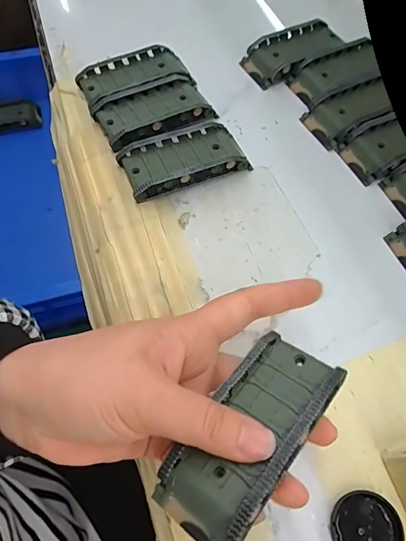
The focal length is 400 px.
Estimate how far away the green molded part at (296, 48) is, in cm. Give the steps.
Edges: (248, 74), (327, 24)
True size ≈ 8.7 cm
Size in the image = √((327 − 248)² + (74 − 24)²) = 93 px
Depth = focal length × true size ÷ size in the image = 400 × 8.7 ÷ 93 = 37.4 cm
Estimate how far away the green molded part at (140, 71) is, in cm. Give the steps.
Edges: (78, 86), (180, 59)
True size ≈ 9.2 cm
Size in the image = √((180 − 78)² + (86 − 59)²) = 106 px
Depth = focal length × true size ÷ size in the image = 400 × 9.2 ÷ 106 = 34.7 cm
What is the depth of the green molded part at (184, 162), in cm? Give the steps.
Edges: (126, 177), (237, 144)
True size ≈ 8.9 cm
Size in the image = √((237 − 126)² + (177 − 144)²) = 116 px
Depth = focal length × true size ÷ size in the image = 400 × 8.9 ÷ 116 = 30.7 cm
